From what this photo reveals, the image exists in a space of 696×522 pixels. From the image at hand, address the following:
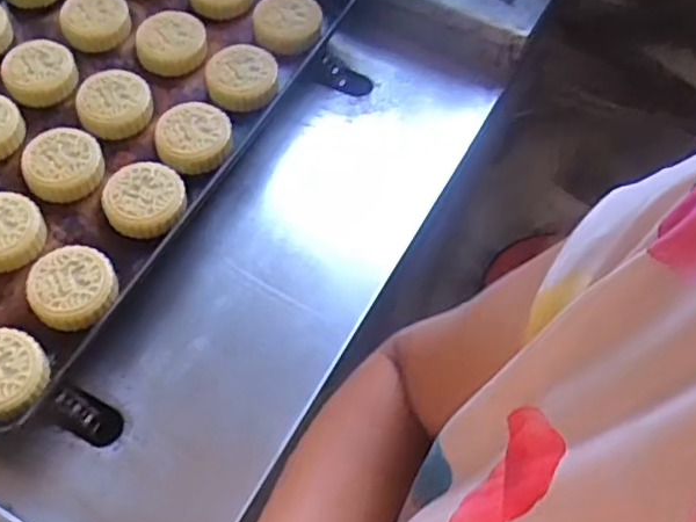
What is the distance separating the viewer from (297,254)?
25.60 inches

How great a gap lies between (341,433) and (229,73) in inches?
18.69

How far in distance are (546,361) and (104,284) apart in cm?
41.1

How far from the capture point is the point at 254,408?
0.57 metres

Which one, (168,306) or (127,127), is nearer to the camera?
(168,306)

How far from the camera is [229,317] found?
2.023ft

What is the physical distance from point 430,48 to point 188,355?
0.46 metres

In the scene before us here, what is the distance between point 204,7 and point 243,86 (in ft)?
0.46

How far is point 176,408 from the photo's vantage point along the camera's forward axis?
0.56 m

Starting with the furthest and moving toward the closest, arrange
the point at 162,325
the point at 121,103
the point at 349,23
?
the point at 349,23 → the point at 121,103 → the point at 162,325

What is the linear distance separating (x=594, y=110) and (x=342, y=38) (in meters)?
0.45

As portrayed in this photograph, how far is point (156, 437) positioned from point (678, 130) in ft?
3.03

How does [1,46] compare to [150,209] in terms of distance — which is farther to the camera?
[1,46]

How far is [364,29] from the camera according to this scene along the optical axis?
2.724 feet

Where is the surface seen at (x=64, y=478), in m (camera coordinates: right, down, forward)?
(-0.225, 0.172, 0.512)

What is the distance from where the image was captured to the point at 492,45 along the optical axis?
82.5 cm

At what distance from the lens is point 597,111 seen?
109.9cm

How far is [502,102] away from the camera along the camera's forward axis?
2.773 feet

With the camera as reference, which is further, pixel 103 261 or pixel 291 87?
pixel 291 87

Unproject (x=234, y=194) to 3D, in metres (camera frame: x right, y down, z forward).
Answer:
(-0.113, -0.062, 0.682)

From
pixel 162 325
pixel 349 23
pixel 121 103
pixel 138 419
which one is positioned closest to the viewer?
pixel 138 419

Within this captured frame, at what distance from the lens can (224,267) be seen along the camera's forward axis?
2.090 ft

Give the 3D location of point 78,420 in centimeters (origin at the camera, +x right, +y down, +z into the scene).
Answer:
(-22.2, 13.0, 53.5)
